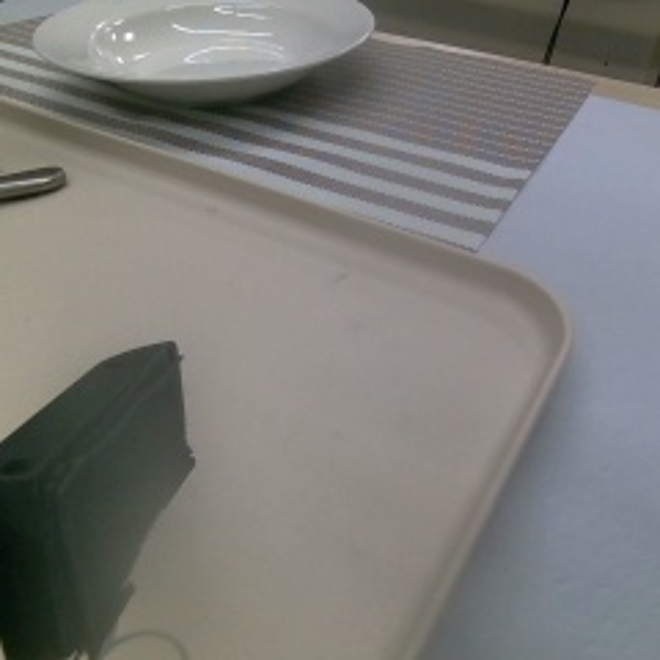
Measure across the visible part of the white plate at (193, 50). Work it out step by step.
Physical size: about 17.6 cm
Edge pixels: (37, 52), (347, 52)
Apparent size = 347 - 37 = 310 px
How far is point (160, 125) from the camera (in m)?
0.340
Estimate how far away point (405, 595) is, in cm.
14.6
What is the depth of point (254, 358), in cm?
20.2
